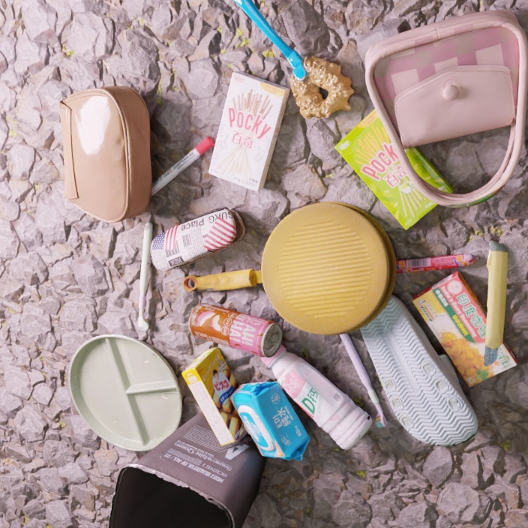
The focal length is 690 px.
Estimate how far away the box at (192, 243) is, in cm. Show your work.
Edges: (151, 256), (243, 221)
Actual size: about 15.3 cm
Size in pixels = sqrt((243 - 151)^2 + (256 - 221)^2) = 98 px
Depth = focal length * actual size / size in pixels = 690 * 15.3 / 98 = 107.7 cm
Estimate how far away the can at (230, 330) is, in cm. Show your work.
Edges: (189, 317), (281, 343)
Actual size: about 15.0 cm
Size in pixels = sqrt((281 - 189)^2 + (343 - 317)^2) = 96 px
Depth = focal length * actual size / size in pixels = 690 * 15.0 / 96 = 107.8 cm
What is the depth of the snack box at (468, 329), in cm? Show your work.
Edges: (434, 284), (494, 376)
Actual size: about 15.8 cm
Size in pixels = sqrt((494 - 434)^2 + (376 - 284)^2) = 110 px
Depth = focal length * actual size / size in pixels = 690 * 15.8 / 110 = 99.1 cm
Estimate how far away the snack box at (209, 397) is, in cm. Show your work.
Edges: (198, 356), (243, 437)
Actual size: about 15.3 cm
Size in pixels = sqrt((243 - 198)^2 + (437 - 356)^2) = 93 px
Depth = focal length * actual size / size in pixels = 690 * 15.3 / 93 = 113.5 cm
